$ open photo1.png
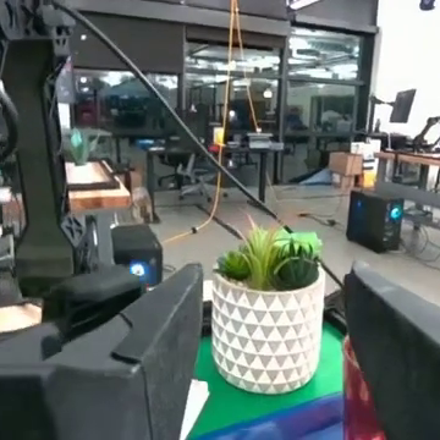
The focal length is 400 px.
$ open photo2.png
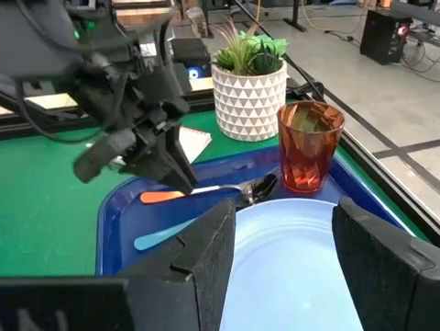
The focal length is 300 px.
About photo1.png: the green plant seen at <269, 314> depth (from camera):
0.408 metres.
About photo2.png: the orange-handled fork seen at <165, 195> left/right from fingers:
Left by 0.152 metres.
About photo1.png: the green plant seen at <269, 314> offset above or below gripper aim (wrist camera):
Down by 0.184 metres.
